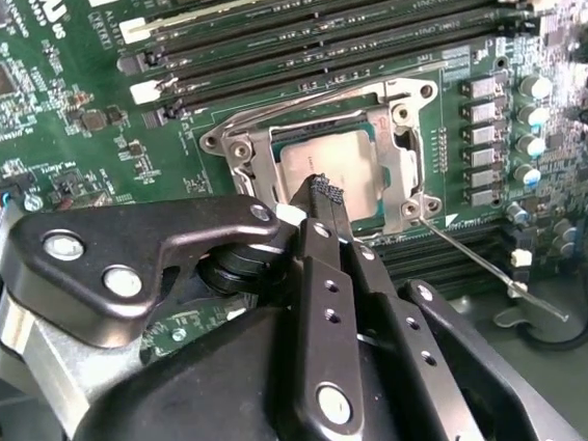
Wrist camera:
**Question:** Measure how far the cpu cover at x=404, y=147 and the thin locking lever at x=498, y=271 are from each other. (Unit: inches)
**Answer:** 3.4 in

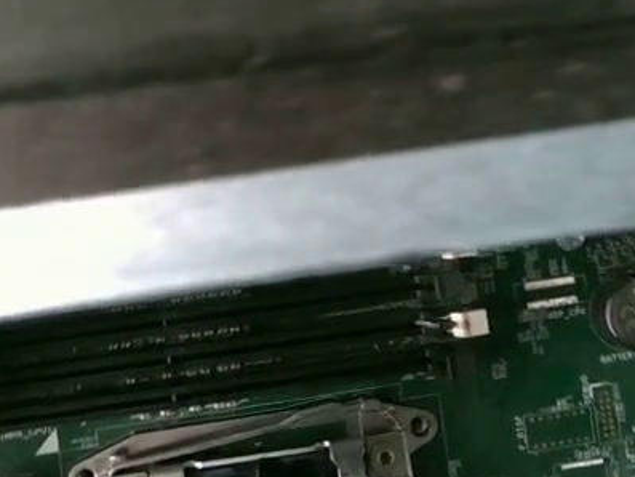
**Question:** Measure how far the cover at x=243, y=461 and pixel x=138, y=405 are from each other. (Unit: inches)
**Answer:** 1.3 in

